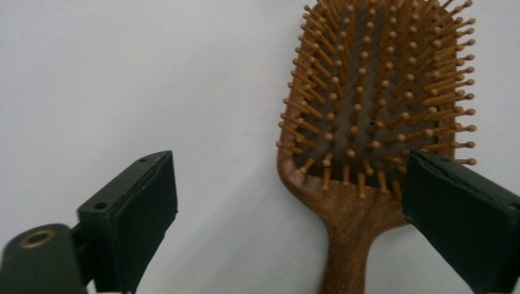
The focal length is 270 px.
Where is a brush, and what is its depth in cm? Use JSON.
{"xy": [382, 70], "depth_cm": 11.6}
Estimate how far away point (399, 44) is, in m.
0.124
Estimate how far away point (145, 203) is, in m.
0.073
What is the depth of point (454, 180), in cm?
7.1
